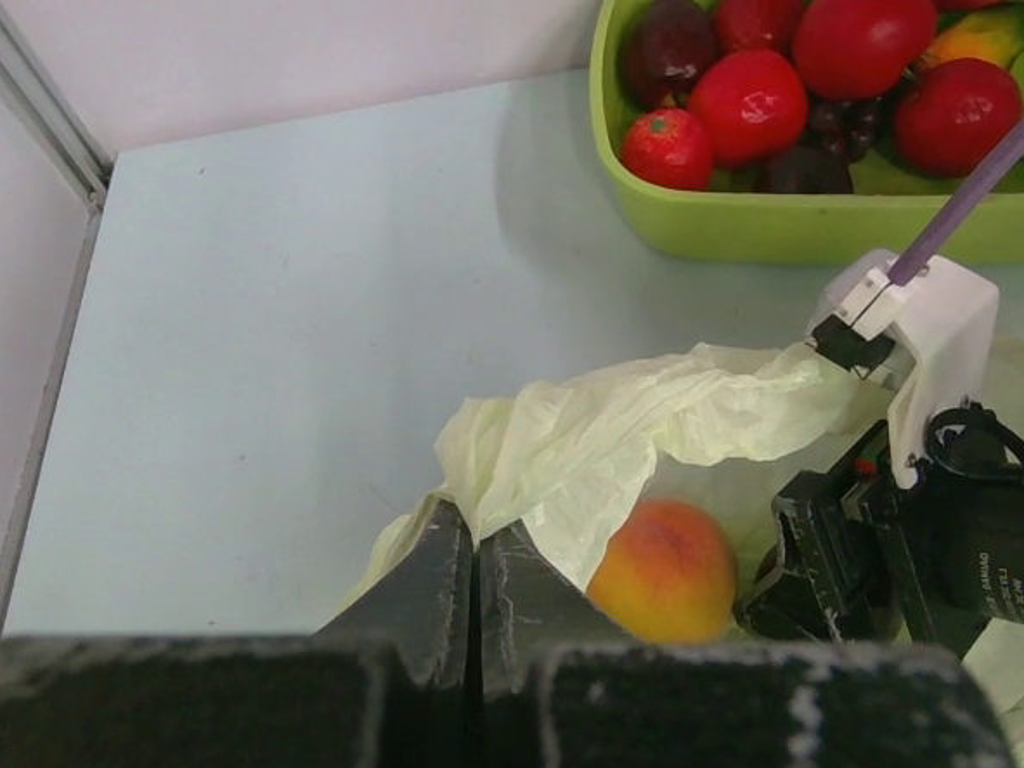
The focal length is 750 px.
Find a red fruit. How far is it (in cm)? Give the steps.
Position in the image: (751, 103)
Edges: (706, 128), (799, 80)
Size in pixels = √((799 − 706)² + (128 − 80)²) = 105 px
True size ≈ 6.7 cm
Distance = focal length × true size / size in pixels = 750 × 6.7 / 105 = 47.9 cm
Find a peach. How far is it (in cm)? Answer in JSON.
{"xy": [664, 581], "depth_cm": 33.3}
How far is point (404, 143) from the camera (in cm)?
62.0
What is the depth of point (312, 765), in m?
0.031
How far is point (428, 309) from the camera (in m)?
0.527
